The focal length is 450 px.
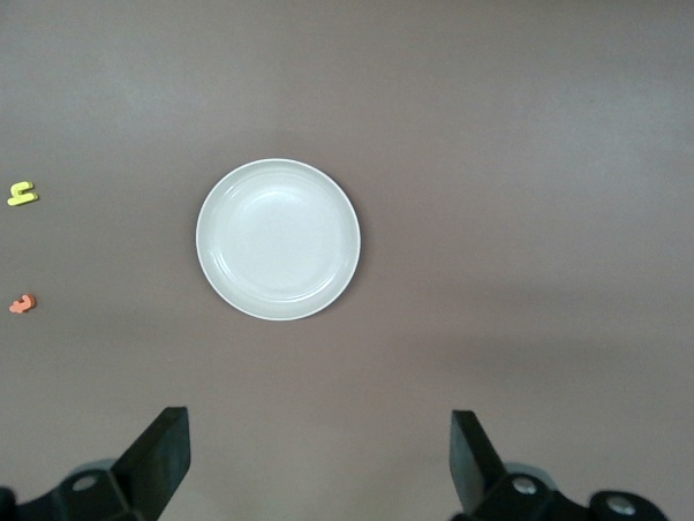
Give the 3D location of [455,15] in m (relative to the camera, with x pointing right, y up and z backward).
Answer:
(0.127, 0.287, -0.514)

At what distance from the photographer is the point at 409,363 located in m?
0.597

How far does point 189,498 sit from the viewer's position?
2.096 ft

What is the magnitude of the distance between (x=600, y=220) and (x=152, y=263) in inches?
22.59

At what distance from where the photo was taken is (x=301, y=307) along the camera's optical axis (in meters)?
0.569

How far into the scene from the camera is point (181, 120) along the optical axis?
0.540 meters

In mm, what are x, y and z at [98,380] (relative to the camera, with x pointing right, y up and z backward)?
(-337, -163, -606)

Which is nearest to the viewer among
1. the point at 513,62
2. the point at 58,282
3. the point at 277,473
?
the point at 513,62

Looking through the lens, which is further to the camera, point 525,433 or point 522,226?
point 525,433

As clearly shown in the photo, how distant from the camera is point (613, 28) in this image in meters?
0.515

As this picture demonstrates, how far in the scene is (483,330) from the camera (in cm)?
58.7

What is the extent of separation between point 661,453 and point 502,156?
1.570 ft

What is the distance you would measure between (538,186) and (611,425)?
353mm

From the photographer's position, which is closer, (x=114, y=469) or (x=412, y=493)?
(x=114, y=469)

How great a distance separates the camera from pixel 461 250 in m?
0.567

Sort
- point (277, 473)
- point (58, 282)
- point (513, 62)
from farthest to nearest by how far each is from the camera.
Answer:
point (277, 473), point (58, 282), point (513, 62)

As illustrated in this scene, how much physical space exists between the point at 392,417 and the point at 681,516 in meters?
0.446

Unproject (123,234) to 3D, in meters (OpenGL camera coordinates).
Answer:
(-0.283, 0.033, -0.567)

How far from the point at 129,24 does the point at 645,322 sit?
2.446 ft

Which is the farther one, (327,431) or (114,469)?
(327,431)

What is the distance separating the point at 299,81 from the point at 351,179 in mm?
131

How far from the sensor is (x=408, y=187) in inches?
21.77

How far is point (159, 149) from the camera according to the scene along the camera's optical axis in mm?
546
